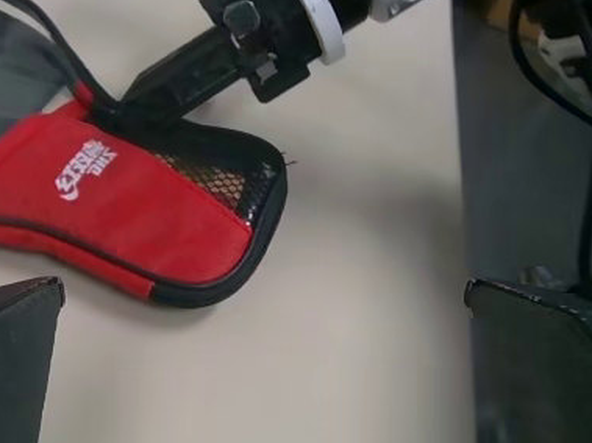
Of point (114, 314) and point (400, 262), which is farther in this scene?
point (400, 262)

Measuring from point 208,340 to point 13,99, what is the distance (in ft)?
0.501

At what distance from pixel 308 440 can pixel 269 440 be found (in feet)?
0.049

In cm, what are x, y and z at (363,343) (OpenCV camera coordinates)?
(2.7, 5.2, 26.3)

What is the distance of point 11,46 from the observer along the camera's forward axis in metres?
0.309

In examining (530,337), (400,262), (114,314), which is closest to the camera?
(530,337)

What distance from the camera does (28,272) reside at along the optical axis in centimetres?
22.9

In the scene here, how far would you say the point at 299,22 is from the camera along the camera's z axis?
271 mm

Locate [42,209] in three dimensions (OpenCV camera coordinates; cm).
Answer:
(-10.1, -0.5, 23.6)

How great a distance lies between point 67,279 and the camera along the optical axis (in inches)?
9.22

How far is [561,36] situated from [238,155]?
0.162 metres

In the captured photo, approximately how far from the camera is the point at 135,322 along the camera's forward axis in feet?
0.761

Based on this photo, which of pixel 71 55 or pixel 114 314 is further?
pixel 71 55

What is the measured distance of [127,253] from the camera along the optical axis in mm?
234

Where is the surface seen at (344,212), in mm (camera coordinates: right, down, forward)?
(24, -4, 326)

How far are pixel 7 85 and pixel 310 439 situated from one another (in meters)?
0.217

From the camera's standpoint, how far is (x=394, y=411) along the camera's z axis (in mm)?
244

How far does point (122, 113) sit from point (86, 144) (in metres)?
0.030

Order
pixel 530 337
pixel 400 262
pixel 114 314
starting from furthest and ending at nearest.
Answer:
pixel 400 262
pixel 114 314
pixel 530 337

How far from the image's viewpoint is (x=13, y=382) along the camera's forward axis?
0.243ft

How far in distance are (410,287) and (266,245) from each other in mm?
76

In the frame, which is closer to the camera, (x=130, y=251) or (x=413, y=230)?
(x=130, y=251)

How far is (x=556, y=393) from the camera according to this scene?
0.082m
